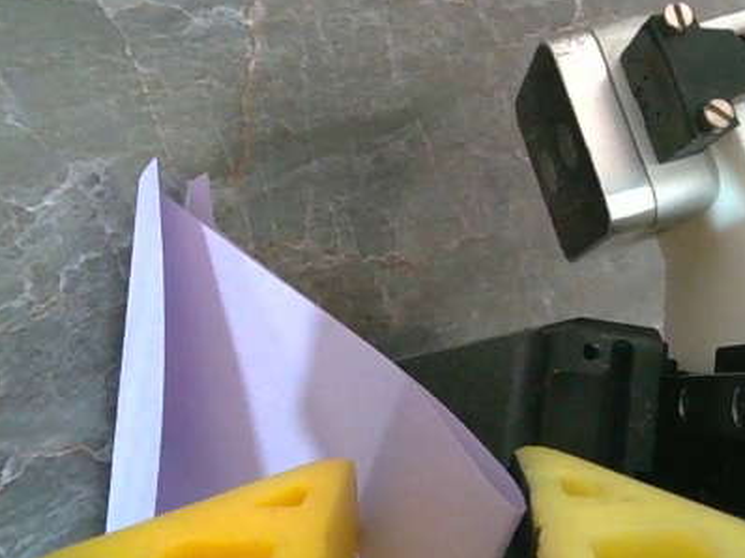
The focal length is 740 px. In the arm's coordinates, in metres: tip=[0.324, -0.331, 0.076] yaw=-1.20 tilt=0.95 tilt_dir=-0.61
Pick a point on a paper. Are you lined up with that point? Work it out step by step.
Paper: pixel (257, 386)
Where the gripper would land if it went straight down: (426, 489)
Error right in the image: about -0.005 m
Error up in the image: about 0.010 m
Image right, in the arm's axes = (cos(yaw), sin(yaw)) = (cos(-1.20), sin(-1.20)) = (0.362, -0.932)
Image up, in the arm's axes = (-sin(yaw), cos(yaw)) = (0.932, 0.362)
Move = error right * image right + error up * image up = -0.005 * (0.362, -0.932) + 0.010 * (0.932, 0.362) = (0.008, 0.008) m
New position = tip + move = (0.324, -0.331) + (0.008, 0.008) = (0.332, -0.323) m
Distance to move = sqrt(0.008^2 + 0.008^2) = 0.011 m
Lined up (within 0.02 m)? 0.011 < 0.02, so yes
